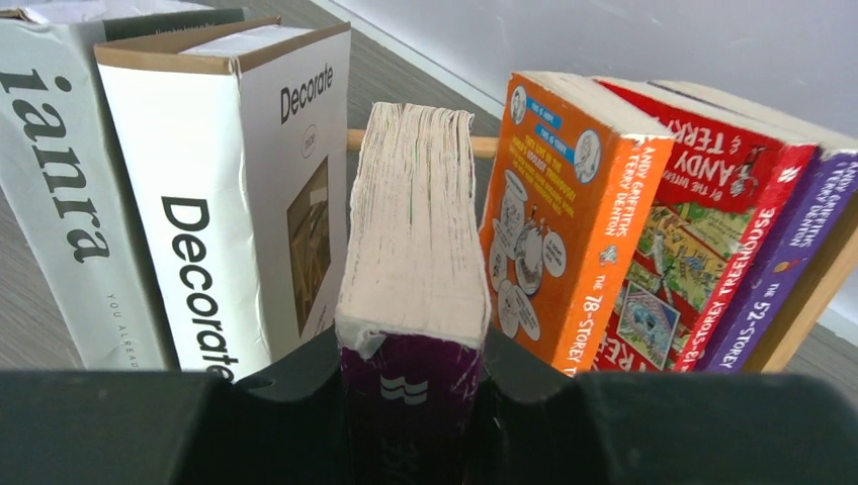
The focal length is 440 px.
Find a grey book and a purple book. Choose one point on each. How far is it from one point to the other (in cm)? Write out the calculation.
Grey book: pixel (64, 177), depth: about 14.3 cm
Purple book: pixel (412, 315), depth: about 7.5 cm
Gap across the image: about 12.2 cm
Depth gap = 14.3 - 7.5 = 6.8 cm
Straight-line distance = sqrt(gap across the image^2 + depth gap^2) = sqrt(12.2^2 + 6.8^2) = 14.0 cm
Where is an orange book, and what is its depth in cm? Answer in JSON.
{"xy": [582, 147], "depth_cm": 19.4}
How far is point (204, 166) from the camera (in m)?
0.133
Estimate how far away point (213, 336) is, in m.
0.168
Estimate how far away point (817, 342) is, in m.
0.412
